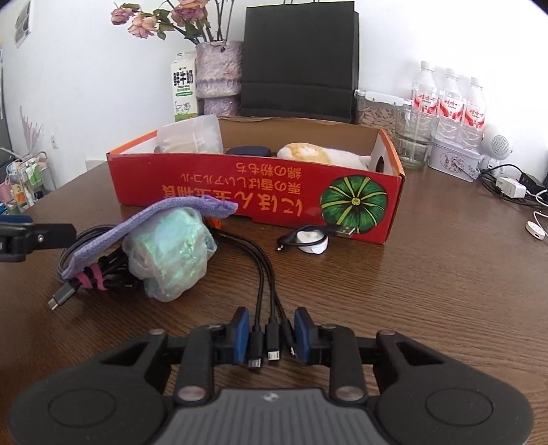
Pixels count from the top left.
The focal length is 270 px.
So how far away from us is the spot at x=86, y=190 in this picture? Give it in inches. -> 14.9
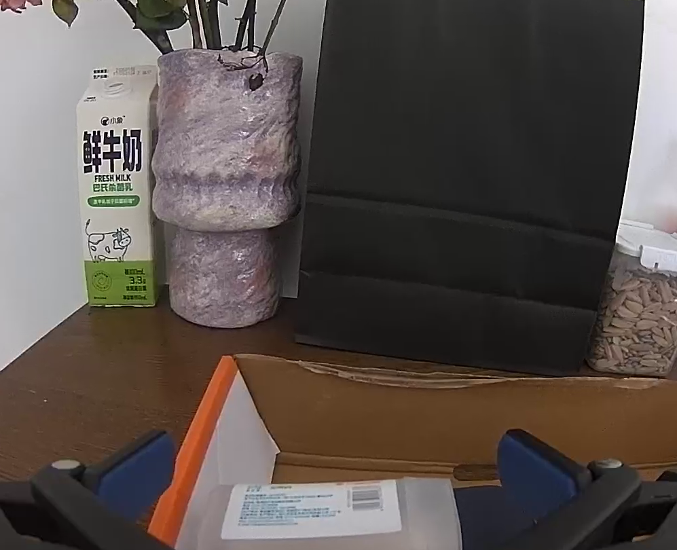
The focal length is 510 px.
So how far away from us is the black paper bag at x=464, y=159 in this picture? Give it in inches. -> 14.9
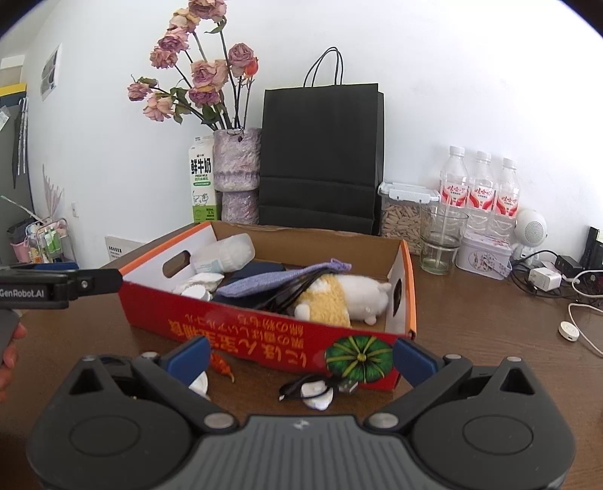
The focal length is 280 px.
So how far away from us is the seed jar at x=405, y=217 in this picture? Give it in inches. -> 19.9
